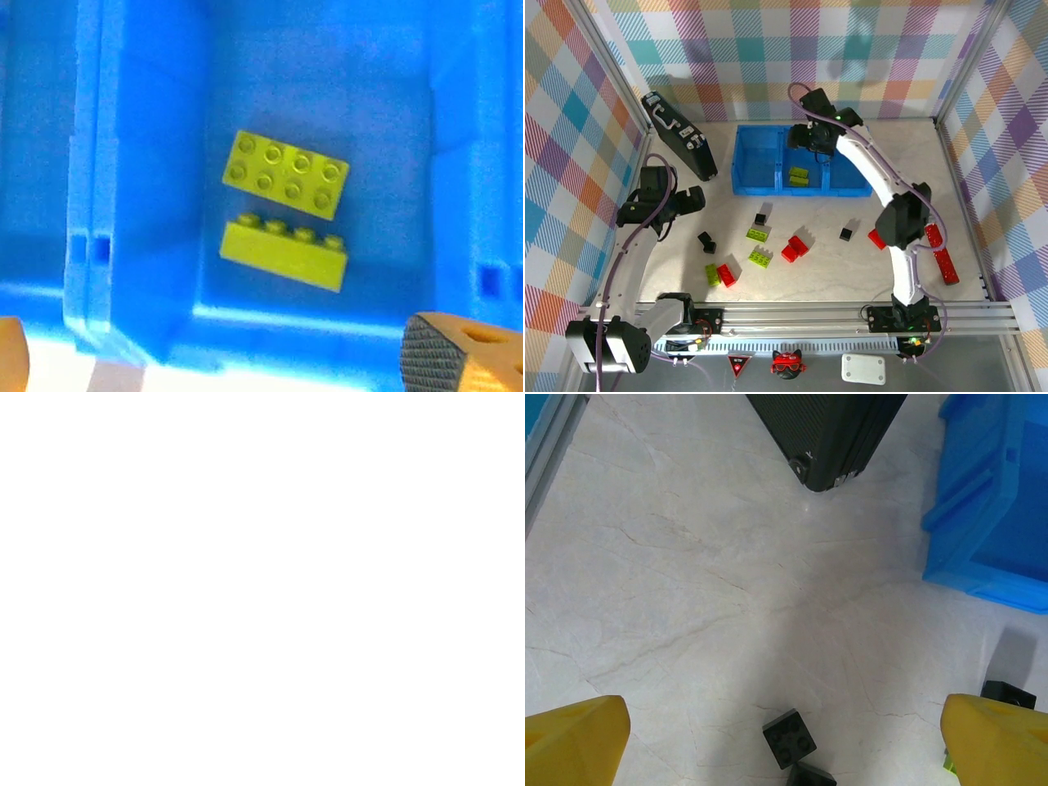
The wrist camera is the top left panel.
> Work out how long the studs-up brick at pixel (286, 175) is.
6.4 centimeters
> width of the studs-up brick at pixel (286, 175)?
3.2 centimeters
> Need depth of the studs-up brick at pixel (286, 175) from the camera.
27.9 centimeters
